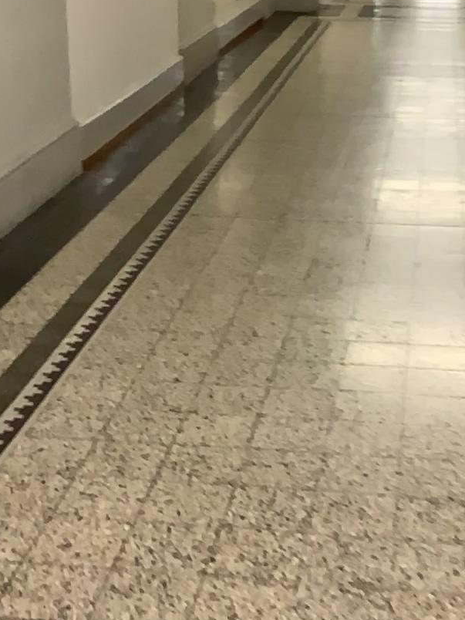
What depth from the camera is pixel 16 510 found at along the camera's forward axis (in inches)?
118

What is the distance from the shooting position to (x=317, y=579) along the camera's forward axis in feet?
8.89

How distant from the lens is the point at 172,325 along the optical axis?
4148 millimetres

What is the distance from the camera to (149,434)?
3386mm

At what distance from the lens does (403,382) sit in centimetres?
370

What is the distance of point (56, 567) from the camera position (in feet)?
9.08

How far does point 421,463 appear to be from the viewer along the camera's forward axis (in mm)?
3207

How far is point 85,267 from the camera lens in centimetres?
474
